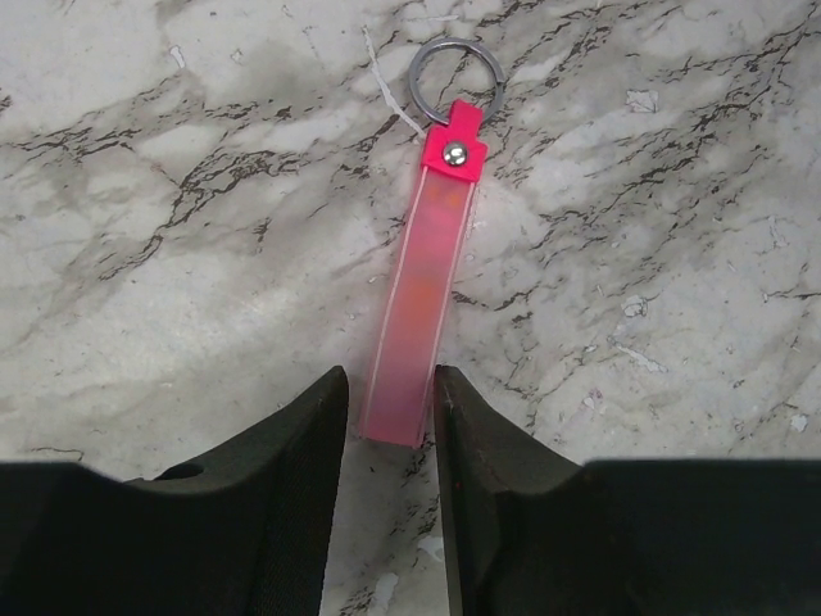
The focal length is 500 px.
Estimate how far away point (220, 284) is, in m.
0.150
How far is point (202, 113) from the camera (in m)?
0.149
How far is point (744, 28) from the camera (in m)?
0.171
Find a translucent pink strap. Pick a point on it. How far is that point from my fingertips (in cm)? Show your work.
Where the fingertips would meet: at (390, 377), depth ≈ 14.9 cm
Translucent pink strap: at (417, 308), depth ≈ 15.4 cm
Forward = object depth − fingertip depth = 15.4 − 14.9 = 0.5 cm
Right of the fingertips ≈ 0.8 cm
Down from the fingertips ≈ -2.0 cm
Distance = √(forward² + right² + down²) = √(0.5² + 0.8² + (-2.0)²) = 2.2 cm
